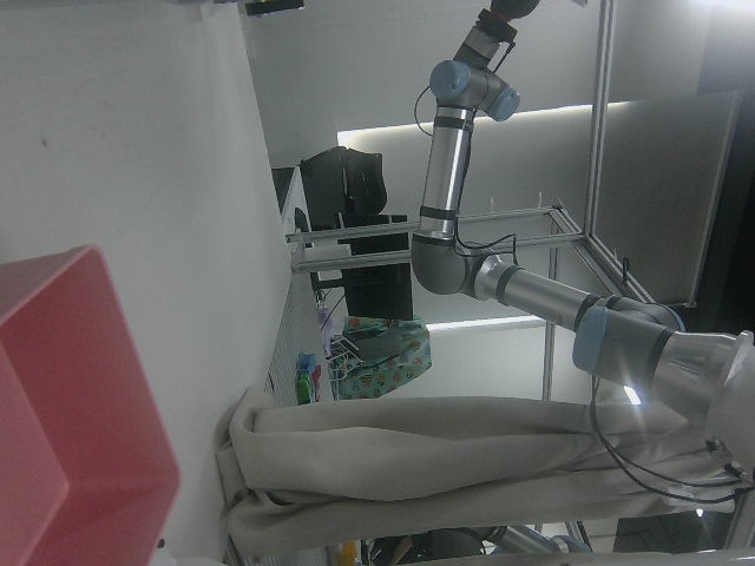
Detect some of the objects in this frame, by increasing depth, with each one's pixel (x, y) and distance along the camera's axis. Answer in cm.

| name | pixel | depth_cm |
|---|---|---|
| pink plastic box | [89, 468] | 49.2 |
| beige cloth | [302, 476] | 85.9 |

